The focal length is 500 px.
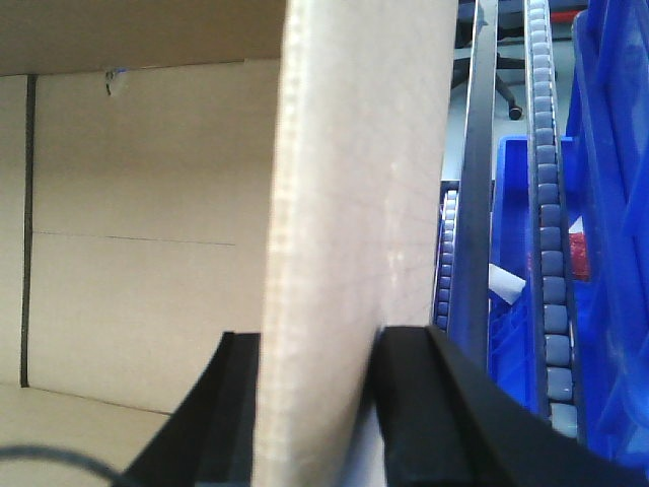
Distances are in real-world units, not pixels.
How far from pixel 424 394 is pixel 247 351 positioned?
1.38 inches

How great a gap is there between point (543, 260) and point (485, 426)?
542 mm

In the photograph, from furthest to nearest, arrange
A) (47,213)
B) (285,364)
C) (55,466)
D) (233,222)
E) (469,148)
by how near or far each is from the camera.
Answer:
(469,148) > (47,213) > (233,222) > (55,466) > (285,364)

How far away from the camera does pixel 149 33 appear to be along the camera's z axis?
1.013 ft

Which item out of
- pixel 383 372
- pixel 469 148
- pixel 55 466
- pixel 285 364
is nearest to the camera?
pixel 285 364

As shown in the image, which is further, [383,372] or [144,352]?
[144,352]

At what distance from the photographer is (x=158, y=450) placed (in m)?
0.07

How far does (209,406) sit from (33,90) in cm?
40.4

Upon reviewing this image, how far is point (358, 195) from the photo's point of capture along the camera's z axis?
93mm

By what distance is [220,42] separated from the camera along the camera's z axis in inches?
12.34

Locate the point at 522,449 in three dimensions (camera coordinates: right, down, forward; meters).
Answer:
(0.026, 0.030, 0.068)

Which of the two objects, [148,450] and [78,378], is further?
[78,378]

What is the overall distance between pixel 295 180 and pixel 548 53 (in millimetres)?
732

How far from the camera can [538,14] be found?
0.67m

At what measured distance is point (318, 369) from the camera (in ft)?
0.25

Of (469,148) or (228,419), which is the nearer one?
(228,419)

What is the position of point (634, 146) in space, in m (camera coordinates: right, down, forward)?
(0.232, -0.060, 0.383)

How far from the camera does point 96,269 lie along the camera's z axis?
379 millimetres

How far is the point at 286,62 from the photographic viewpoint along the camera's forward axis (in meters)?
0.07

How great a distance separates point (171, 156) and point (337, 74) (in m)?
0.31

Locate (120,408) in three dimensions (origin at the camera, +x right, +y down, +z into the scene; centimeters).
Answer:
(-14.5, 13.0, 36.2)

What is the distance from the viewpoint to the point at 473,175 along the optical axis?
484mm

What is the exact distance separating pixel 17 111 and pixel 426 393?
0.43m
